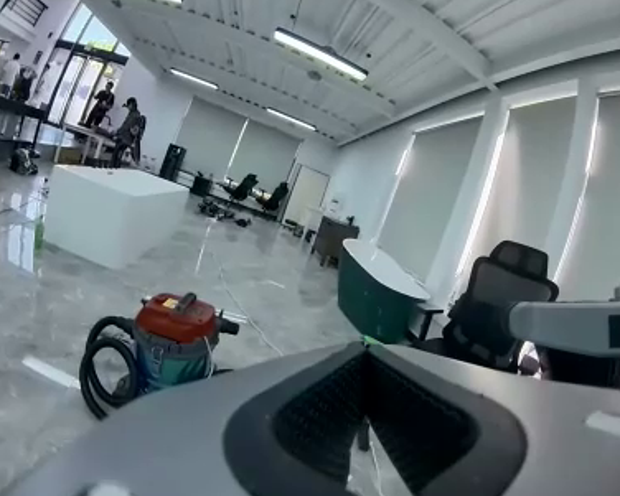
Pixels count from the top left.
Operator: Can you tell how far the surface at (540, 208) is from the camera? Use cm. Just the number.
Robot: 138.0
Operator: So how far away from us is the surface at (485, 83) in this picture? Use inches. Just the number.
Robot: 68.9
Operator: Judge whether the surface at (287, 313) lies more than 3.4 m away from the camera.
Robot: No
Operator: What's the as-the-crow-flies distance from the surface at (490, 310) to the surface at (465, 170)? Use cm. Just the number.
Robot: 175.8
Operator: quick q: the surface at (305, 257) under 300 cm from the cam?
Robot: No
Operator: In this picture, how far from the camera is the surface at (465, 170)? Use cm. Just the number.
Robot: 224.9
